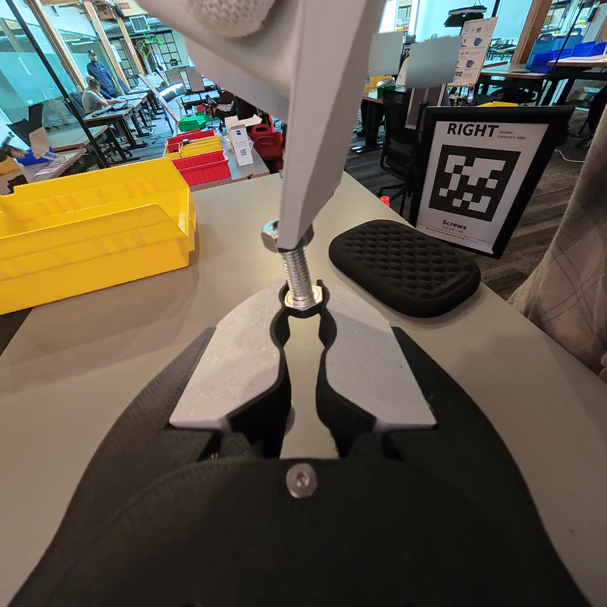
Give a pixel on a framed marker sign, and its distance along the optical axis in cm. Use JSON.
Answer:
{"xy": [476, 177], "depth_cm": 56.6}

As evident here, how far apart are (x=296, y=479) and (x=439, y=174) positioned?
0.738m

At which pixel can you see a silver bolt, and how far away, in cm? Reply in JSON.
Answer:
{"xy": [297, 272], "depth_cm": 9.9}

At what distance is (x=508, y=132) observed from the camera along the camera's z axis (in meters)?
0.486

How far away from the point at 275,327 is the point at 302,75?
71 millimetres

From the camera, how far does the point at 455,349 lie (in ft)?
0.803

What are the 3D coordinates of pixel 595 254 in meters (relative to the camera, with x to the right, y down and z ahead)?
(0.230, -0.039, 0.200)

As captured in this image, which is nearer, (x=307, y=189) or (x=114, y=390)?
(x=307, y=189)

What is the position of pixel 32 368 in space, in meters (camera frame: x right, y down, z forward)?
(-0.302, 0.072, 0.284)

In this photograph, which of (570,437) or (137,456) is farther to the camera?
(570,437)

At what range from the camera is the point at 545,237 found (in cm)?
207.3

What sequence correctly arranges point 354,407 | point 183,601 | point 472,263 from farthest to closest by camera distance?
point 472,263 → point 354,407 → point 183,601

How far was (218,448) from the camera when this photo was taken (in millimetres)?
62

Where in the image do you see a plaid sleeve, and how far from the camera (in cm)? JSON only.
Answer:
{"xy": [574, 262], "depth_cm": 21.8}

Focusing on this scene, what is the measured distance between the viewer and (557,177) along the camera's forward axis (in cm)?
275.0

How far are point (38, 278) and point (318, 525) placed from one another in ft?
1.469

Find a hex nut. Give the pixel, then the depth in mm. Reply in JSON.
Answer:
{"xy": [301, 301], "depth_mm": 106}

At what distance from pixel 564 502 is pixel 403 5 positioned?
25.267 ft

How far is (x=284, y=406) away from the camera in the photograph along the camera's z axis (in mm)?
216

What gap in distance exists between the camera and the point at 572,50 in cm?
275.0

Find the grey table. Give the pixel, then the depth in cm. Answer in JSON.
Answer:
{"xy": [115, 361], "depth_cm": 27.8}

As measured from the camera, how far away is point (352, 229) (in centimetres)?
37.5
